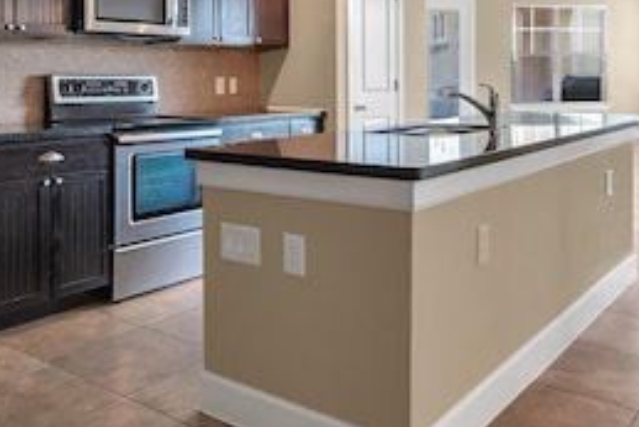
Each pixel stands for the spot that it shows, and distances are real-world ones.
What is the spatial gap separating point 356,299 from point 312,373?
307 millimetres

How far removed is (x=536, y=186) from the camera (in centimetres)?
272

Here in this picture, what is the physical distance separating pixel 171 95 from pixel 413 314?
3083 millimetres

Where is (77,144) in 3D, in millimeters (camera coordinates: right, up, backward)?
(-1192, 349, -3487)

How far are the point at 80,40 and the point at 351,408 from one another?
9.29ft

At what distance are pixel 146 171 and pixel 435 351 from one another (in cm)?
215

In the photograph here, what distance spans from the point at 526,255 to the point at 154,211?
204 centimetres

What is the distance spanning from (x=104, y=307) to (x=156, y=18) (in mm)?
1637

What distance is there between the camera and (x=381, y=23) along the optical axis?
5202 millimetres

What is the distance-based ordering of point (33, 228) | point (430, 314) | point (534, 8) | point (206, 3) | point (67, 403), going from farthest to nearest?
point (534, 8) → point (206, 3) → point (33, 228) → point (67, 403) → point (430, 314)

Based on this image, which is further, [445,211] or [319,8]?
[319,8]

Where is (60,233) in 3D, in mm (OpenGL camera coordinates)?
(-1247, -79, -3475)

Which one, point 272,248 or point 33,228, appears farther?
point 33,228

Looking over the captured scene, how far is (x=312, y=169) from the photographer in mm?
2087

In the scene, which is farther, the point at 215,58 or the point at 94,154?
the point at 215,58

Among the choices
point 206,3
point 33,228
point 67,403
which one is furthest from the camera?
point 206,3

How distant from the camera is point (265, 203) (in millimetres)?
2265

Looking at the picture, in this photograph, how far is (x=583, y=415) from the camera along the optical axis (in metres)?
2.60

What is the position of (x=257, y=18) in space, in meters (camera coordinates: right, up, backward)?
(-0.43, 1.35, -4.79)

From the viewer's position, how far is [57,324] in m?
3.50

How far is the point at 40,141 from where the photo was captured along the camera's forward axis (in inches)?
131

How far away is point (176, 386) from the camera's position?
2.82m

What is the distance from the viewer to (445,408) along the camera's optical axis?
226cm
